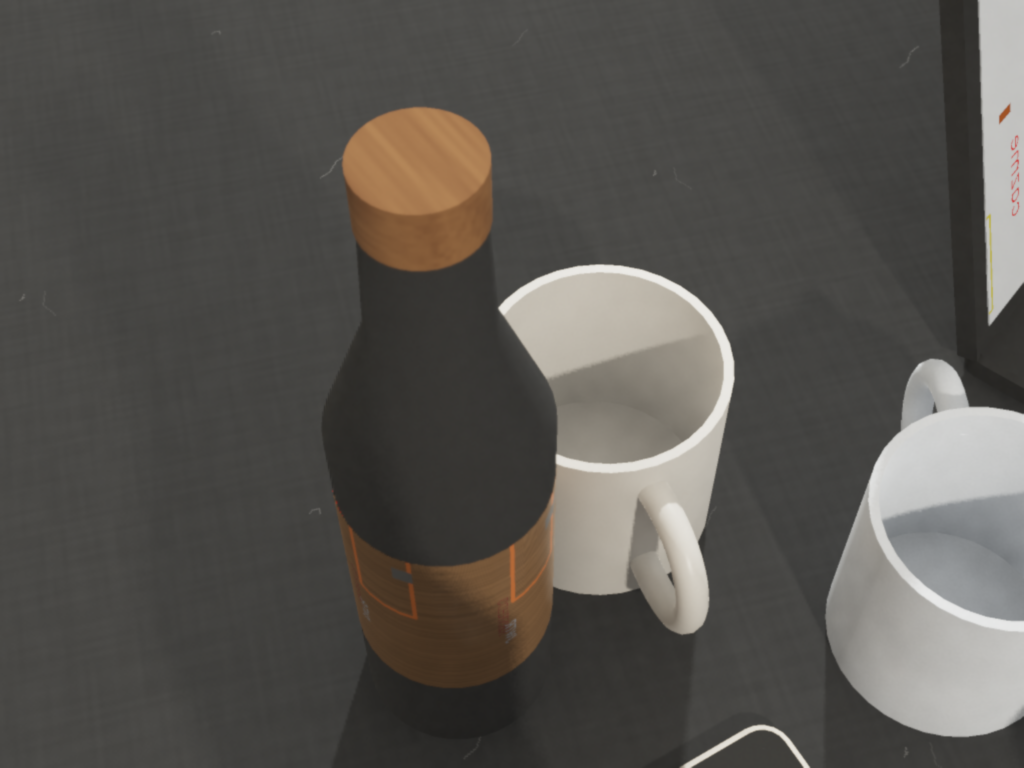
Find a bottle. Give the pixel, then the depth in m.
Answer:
(440,439), 0.337 m

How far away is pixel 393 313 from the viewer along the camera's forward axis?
311 mm

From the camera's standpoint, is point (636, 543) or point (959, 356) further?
point (959, 356)

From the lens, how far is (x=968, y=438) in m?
0.45

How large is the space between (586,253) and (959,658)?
0.23 meters

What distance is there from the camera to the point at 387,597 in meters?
0.39

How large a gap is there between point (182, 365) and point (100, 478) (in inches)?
2.17

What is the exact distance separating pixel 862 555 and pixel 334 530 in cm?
18.3

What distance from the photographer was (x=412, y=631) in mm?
403

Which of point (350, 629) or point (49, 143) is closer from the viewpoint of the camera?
point (350, 629)

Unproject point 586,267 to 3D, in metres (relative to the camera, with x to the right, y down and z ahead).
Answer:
(0.024, -0.038, 0.475)

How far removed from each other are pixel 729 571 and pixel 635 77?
0.25m

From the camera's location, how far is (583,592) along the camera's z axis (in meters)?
0.49

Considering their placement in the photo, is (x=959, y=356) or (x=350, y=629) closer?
(x=350, y=629)

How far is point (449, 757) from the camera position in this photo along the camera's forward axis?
459 mm

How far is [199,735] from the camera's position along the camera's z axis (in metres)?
0.46

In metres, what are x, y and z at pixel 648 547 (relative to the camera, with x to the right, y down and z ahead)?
(0.044, 0.053, 0.472)

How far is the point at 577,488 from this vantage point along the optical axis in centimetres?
43.8
